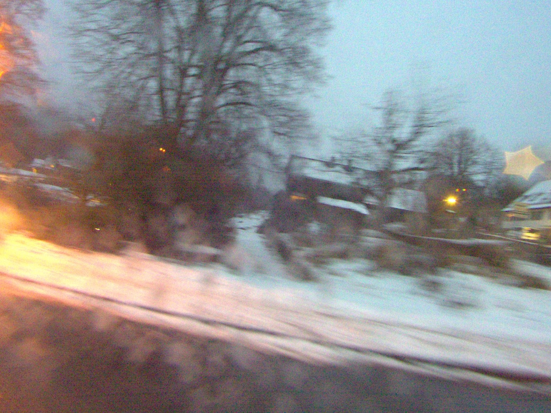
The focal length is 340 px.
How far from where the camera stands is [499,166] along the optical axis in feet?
265

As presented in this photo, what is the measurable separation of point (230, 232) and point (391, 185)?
9.98 m

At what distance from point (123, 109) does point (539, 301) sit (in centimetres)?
945

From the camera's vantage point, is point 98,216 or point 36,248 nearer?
point 36,248

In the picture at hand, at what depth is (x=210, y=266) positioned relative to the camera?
6.93 m

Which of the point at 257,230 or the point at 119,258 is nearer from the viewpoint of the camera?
the point at 119,258

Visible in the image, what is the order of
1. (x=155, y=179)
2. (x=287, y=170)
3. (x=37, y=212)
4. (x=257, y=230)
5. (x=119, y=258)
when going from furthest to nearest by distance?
1. (x=257, y=230)
2. (x=287, y=170)
3. (x=37, y=212)
4. (x=155, y=179)
5. (x=119, y=258)

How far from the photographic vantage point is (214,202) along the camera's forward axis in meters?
8.35

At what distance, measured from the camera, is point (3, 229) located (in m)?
8.60

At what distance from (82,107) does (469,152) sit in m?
13.8

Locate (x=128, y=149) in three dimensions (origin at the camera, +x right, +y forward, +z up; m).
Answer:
(-3.30, 7.46, 1.23)

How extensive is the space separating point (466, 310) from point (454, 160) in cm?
406

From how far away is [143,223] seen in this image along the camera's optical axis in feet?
26.1

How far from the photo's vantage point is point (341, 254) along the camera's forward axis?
9.60 meters

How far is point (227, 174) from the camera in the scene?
351 inches

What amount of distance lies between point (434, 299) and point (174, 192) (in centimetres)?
598

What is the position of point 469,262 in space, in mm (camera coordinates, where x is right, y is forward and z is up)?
(4259, 7706, -1188)

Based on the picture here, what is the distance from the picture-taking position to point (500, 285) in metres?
7.44

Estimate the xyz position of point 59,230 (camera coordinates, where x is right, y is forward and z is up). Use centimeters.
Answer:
(-546, 831, -59)

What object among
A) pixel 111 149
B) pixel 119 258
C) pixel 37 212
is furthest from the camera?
pixel 37 212

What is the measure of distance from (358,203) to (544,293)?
37.5 meters

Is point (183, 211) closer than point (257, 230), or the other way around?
point (183, 211)

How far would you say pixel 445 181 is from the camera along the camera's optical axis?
28.5 ft
